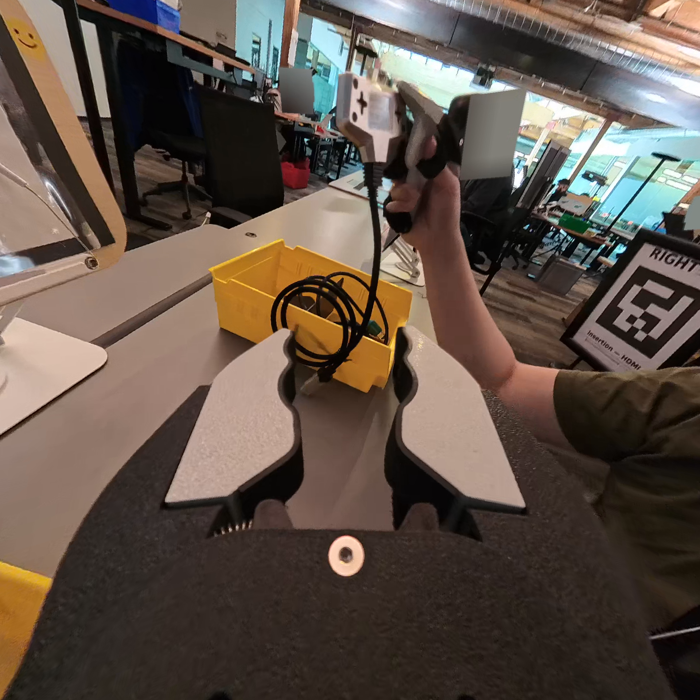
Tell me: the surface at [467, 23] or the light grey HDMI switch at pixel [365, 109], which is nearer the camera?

light grey HDMI switch at pixel [365, 109]

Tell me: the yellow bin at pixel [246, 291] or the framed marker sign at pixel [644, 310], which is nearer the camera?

yellow bin

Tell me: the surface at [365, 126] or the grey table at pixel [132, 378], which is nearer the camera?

surface at [365, 126]

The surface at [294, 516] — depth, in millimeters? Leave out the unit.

293

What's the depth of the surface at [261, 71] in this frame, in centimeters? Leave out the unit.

404.6

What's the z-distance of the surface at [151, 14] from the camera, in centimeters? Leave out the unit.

156.3

